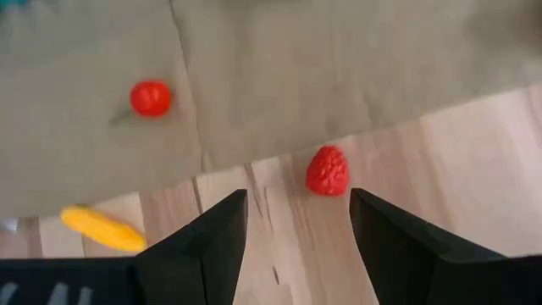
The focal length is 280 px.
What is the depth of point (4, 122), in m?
0.218
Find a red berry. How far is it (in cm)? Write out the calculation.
Location: (328, 178)
Edges: (327, 146), (327, 195)
Apparent size = 195 - 146 = 49 px
Actual size ≈ 2.7 cm
Distance from the camera = focal length · actual size / apparent size = 280 · 2.7 / 49 = 15.4 cm
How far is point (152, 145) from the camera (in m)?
0.188
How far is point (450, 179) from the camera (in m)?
0.149
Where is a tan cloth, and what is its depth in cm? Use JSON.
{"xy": [313, 70], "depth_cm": 16.9}
